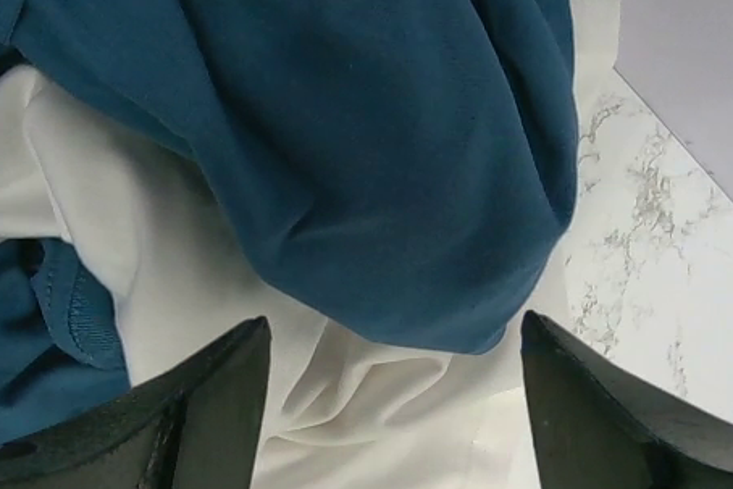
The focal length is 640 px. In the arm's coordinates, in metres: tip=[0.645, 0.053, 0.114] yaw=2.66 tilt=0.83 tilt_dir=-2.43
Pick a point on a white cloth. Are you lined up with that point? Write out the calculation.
White cloth: pixel (388, 433)
Spot straight below the gripper: (375, 322)
Gap right in the image ≈ 0.023 m
Gap up in the image ≈ -0.053 m
Image right, in the arm's axes = (cos(yaw), sin(yaw)) = (cos(2.66), sin(2.66)) = (-0.886, 0.463)
Image up, in the arm's axes = (-sin(yaw), cos(yaw)) = (-0.463, -0.886)
Move = gap right × image right + gap up × image up = 0.023 × (-0.886, 0.463) + (-0.053) × (-0.463, -0.886) = (0.004, 0.058) m
New position = tip + move = (0.645, 0.053) + (0.004, 0.058) = (0.649, 0.111) m
Length of the move = √(0.004² + 0.058²) = 0.058 m
Lined up (within 0.02 m)? 0.058 ≥ 0.02, so no
